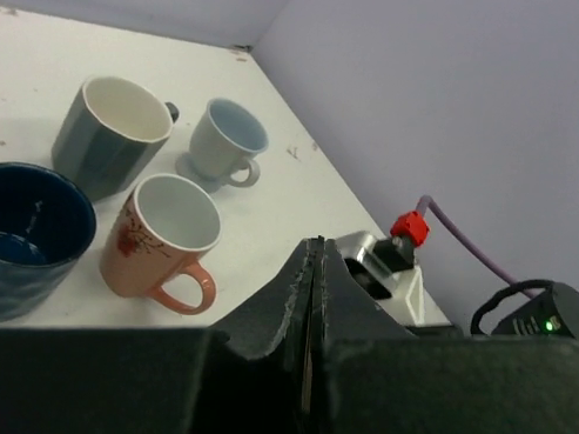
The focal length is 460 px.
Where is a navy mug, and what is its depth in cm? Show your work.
Pixel: (25, 221)
Opposite edges: (26, 164), (26, 313)
Size in pixels = 313 - 164 = 149 px
Real size ≈ 11.1 cm
Distance from the camera = focal length × real size / size in pixels = 460 × 11.1 / 149 = 34.3 cm
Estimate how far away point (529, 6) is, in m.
0.722
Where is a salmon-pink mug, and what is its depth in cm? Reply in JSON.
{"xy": [146, 234], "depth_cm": 35.3}
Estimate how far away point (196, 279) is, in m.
0.380
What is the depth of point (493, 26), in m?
0.751
